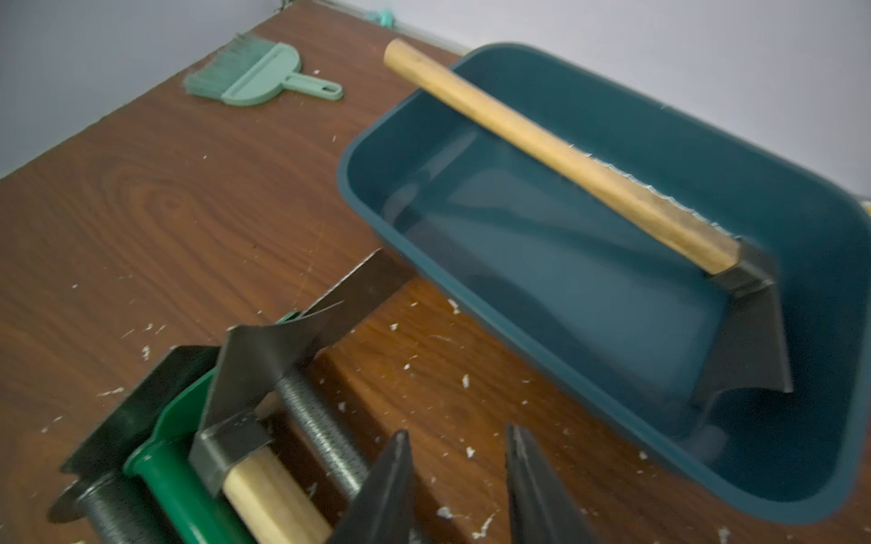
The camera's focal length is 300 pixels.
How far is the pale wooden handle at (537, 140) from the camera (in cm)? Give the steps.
Actual size ≈ 31.5 cm
Endpoints: (387, 47), (734, 264)
Size in the image = sqrt((734 - 387)^2 + (264 - 47)^2) = 409 px
Depth = focal length * actual size / size in the image = 300 * 31.5 / 409 = 23.1 cm
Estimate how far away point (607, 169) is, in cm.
24.0
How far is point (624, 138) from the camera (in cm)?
30.1
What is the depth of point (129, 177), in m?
0.347
